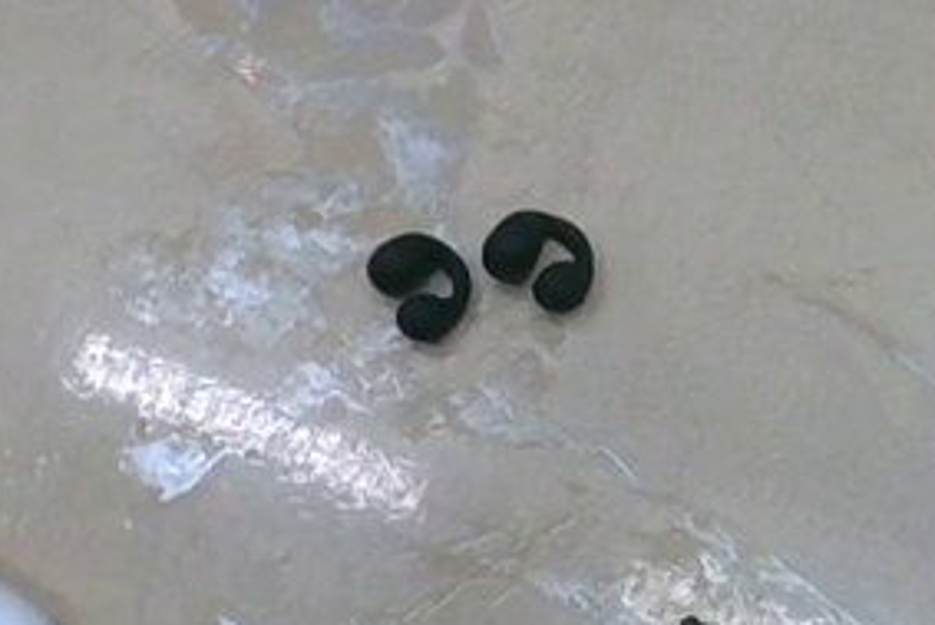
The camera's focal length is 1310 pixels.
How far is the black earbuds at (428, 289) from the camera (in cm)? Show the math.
Actual span ≈ 2.6 cm
Edge pixels: (395, 235), (452, 328)
Span in pixels = √((452 - 395)² + (328 - 235)²) = 109 px
Distance = focal length · actual span / span in pixels = 1310 · 2.6 / 109 = 31.2 cm
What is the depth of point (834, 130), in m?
0.30
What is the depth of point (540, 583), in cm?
29.7
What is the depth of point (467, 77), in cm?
33.4
